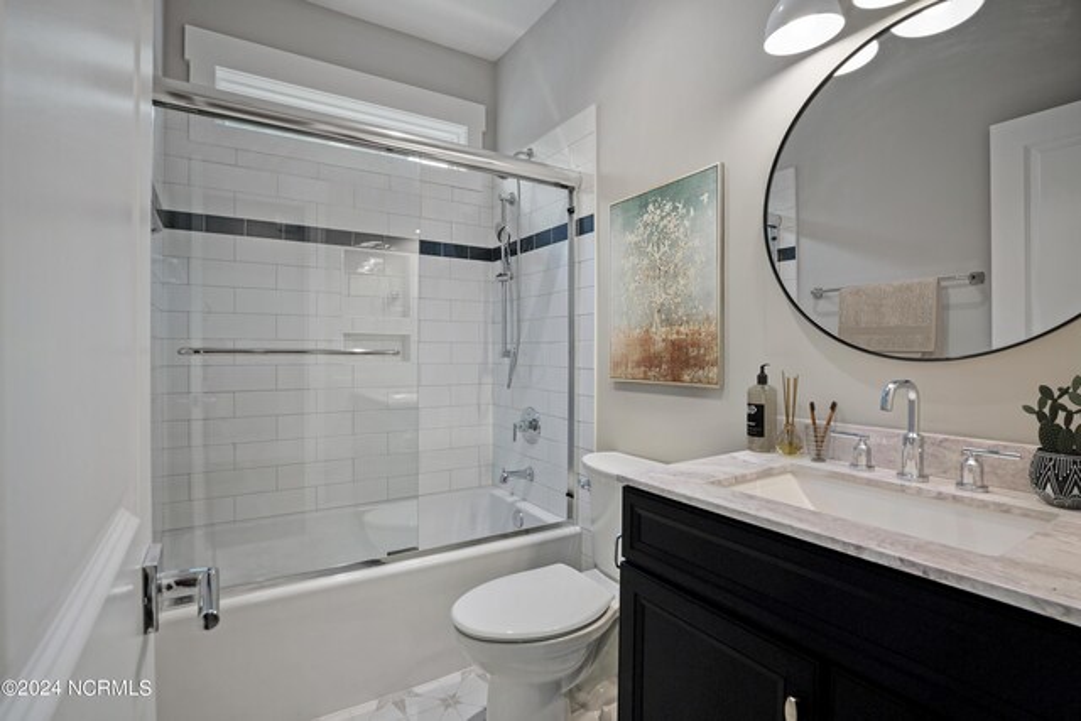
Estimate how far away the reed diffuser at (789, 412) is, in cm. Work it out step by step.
Endpoints: (789, 375), (789, 455)
Physical span ≈ 21.1 cm
Span in pixels = 455 − 375 = 80 px
Focal length ≈ 530 px
Depth = focal length × physical span ÷ span in pixels = 530 × 21.1 ÷ 80 = 139.8 cm
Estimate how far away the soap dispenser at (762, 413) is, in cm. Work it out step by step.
Endpoints: (763, 363), (760, 452)
Physical span ≈ 24.2 cm
Span in pixels = √((763 − 760)² + (452 − 363)²) = 89 px
Depth = focal length × physical span ÷ span in pixels = 530 × 24.2 ÷ 89 = 144.1 cm
